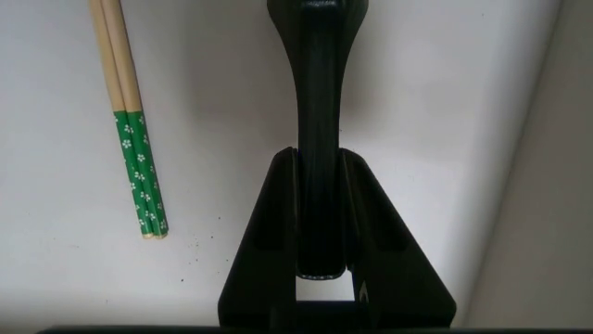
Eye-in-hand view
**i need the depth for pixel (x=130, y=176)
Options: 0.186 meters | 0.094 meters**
0.186 meters

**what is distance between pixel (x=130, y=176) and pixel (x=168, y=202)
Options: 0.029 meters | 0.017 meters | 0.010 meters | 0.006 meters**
0.029 meters

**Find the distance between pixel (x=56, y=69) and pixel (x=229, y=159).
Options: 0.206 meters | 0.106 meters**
0.106 meters

